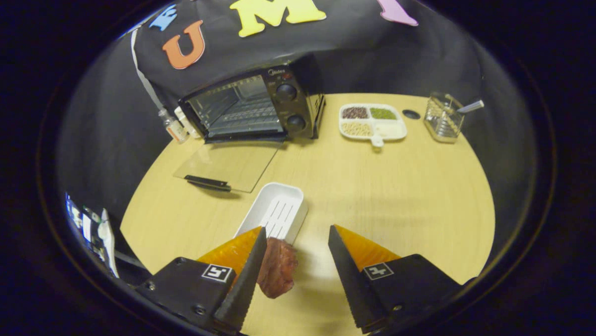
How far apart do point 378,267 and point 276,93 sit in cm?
30.2

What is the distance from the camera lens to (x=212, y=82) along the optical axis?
0.849 ft

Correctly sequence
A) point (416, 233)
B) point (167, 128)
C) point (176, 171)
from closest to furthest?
point (416, 233), point (176, 171), point (167, 128)

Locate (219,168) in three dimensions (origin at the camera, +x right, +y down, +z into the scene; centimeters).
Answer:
(-19.9, 0.1, 37.3)

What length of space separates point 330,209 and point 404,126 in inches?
11.01

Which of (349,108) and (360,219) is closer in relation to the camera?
(360,219)

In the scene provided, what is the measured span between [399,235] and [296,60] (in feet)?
1.209

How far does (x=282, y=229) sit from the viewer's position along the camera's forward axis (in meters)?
0.222

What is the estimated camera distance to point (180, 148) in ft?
1.852

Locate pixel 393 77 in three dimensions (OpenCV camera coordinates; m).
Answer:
(0.376, -0.406, 0.439)

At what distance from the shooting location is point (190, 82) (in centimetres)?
56.6

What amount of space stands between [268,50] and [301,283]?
2.523ft

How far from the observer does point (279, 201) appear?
258 millimetres

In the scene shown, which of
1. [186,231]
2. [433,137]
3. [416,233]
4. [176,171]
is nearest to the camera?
[416,233]

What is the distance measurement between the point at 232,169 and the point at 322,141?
0.222 metres

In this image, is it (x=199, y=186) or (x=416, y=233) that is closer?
(x=416, y=233)

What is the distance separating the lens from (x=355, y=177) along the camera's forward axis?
266 millimetres

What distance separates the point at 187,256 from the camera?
200mm

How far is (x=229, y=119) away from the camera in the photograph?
446 mm

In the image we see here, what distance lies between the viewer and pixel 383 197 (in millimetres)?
223

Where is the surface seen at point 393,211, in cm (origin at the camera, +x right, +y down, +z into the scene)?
(14.3, 7.5, 20.1)

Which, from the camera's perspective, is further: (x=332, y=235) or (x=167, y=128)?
(x=167, y=128)

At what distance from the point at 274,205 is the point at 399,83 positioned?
66.6cm
